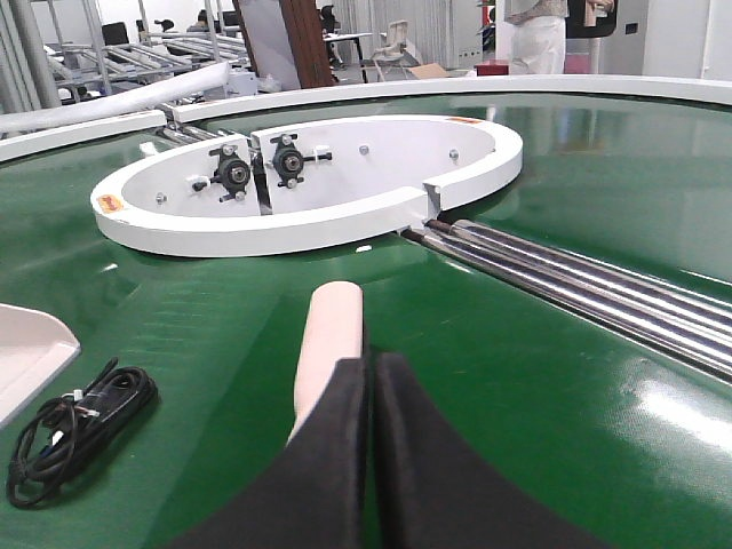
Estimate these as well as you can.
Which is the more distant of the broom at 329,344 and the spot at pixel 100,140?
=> spot at pixel 100,140
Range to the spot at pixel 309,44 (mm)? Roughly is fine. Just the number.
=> 1965
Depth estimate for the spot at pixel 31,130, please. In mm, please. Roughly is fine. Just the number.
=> 1819
